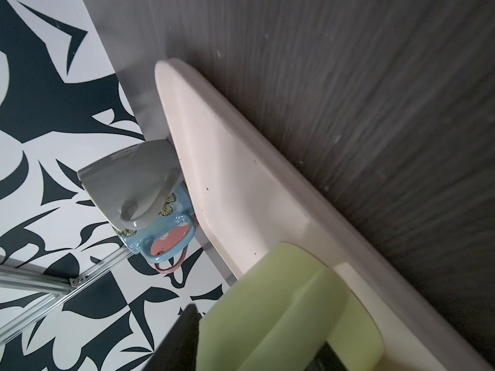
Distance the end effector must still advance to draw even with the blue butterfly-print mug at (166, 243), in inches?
7.6
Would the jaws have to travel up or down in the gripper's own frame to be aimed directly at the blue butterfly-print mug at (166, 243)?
down
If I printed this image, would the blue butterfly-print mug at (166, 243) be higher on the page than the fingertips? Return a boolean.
True
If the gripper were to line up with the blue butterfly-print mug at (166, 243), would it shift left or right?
left
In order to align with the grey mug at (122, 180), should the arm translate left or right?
left
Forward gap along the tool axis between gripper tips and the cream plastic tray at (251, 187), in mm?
61
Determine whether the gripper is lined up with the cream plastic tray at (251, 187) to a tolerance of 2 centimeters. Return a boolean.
False
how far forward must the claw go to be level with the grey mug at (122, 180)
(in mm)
154
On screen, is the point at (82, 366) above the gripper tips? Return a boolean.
False
